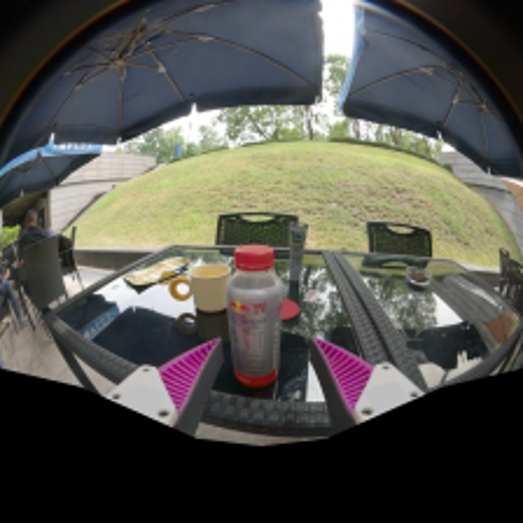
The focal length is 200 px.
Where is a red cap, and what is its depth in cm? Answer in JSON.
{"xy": [246, 257], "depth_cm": 20.4}
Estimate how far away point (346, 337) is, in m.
0.327
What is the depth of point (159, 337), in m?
0.323
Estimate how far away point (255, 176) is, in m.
3.953
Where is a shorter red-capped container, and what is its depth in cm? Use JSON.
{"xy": [255, 295], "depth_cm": 19.9}
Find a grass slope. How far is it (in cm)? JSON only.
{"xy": [335, 190], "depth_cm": 355.3}
